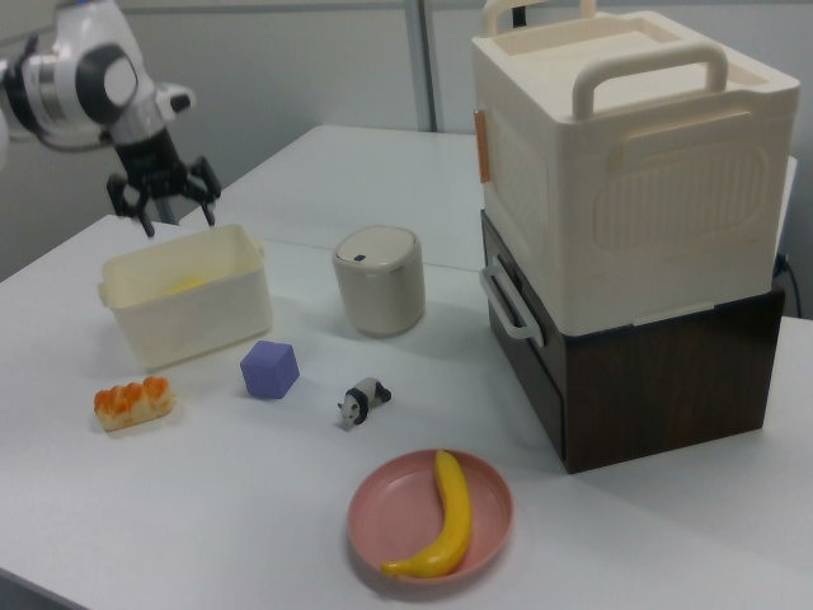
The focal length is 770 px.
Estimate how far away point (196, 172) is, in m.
1.085
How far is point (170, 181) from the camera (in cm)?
108.7
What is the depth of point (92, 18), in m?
0.909
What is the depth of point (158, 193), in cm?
110.3
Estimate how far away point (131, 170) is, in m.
1.053
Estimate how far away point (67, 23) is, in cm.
90.0
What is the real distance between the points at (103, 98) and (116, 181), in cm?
22.0
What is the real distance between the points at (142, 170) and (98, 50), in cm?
18.9
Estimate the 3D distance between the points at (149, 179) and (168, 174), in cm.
2.8
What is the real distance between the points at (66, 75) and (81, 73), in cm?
1.7
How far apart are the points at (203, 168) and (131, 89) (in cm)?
17.4
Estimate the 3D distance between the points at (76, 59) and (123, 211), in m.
0.284
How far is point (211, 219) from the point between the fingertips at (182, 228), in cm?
5.1
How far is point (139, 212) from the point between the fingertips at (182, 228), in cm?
6.7
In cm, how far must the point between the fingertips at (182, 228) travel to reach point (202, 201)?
6.8
